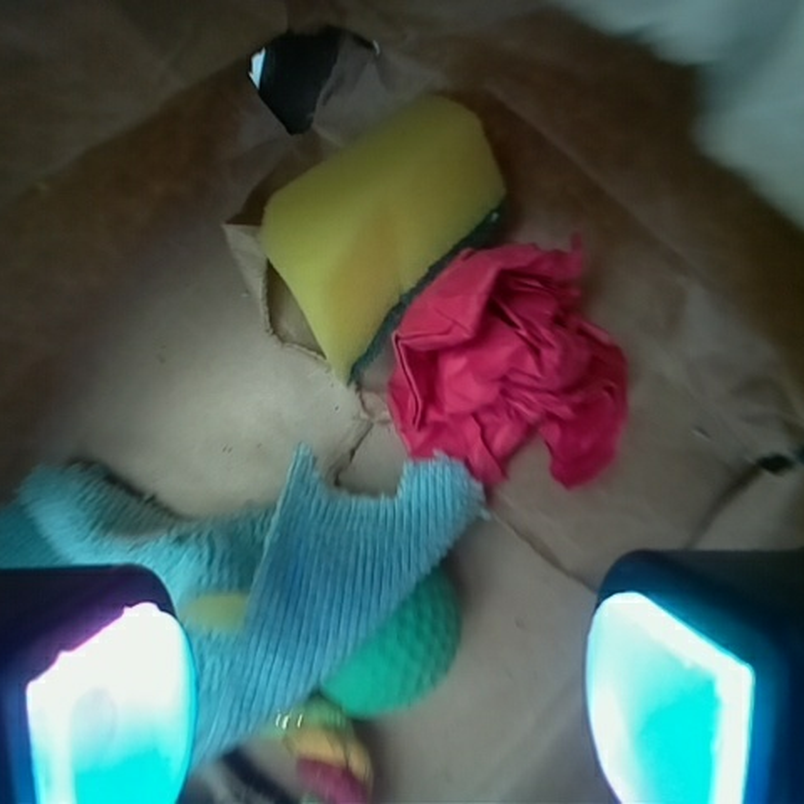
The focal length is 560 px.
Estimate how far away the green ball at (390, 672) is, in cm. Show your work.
Physical size: about 3.4 cm
Edge pixels: (350, 716), (456, 604)
Size in the image = sqrt((456 - 350)^2 + (716 - 604)^2) = 154 px
Distance from the camera = focal length * physical size / size in the image = 560 * 3.4 / 154 = 12.4 cm
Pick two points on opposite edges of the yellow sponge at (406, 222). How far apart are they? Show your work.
Physical size: about 5.3 cm
Edge pixels: (295, 295), (496, 165)
Size in the image = sqrt((496 - 295)^2 + (295 - 165)^2) = 239 px
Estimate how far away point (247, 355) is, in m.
0.158
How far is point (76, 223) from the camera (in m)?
0.136
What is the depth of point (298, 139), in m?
0.148
